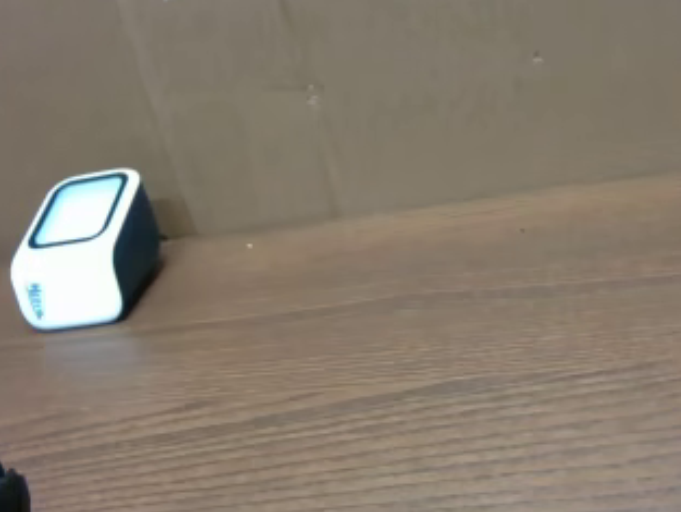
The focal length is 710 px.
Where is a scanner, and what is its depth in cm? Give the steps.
Location: (85, 253)
Opposite edges: (12, 264), (160, 237)
Size in pixels = √((160 − 12)² + (264 − 237)²) = 150 px
Real size ≈ 12.0 cm
Depth = focal length × real size ÷ size in pixels = 710 × 12.0 ÷ 150 = 56.8 cm
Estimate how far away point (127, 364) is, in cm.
50.2
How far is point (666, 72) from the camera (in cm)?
56.3
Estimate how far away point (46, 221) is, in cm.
58.7
